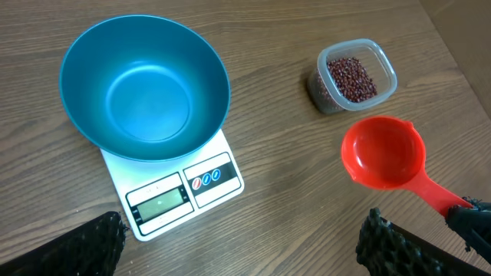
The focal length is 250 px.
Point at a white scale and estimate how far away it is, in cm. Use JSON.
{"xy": [171, 190], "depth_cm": 31.4}
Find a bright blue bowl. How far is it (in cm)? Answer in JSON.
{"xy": [146, 85], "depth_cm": 32.2}
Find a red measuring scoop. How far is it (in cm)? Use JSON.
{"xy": [382, 148], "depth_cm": 22.0}
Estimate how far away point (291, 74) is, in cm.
46.5
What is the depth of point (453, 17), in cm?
68.3
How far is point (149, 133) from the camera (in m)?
0.311
